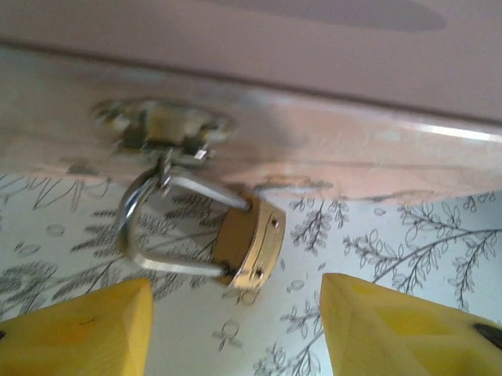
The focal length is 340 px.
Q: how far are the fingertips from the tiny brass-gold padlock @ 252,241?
0.018 meters.
